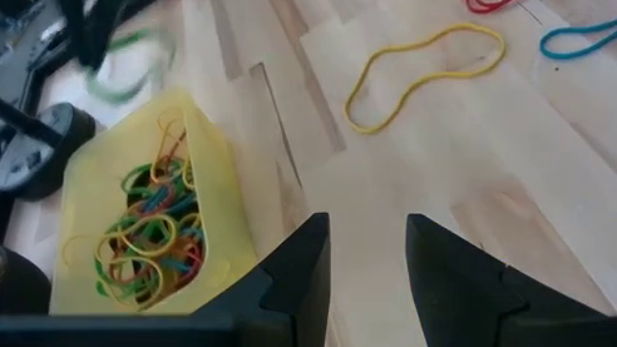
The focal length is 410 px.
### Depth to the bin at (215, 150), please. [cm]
about 33.3 centimetres

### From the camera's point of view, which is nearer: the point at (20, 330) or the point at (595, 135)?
the point at (20, 330)

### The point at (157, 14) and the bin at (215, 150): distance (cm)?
about 35.5 centimetres

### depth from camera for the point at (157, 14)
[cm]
about 58.3 centimetres

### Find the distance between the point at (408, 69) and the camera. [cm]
about 31.4 centimetres

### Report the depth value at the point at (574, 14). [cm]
about 26.5 centimetres

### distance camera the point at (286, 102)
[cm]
about 36.5 centimetres

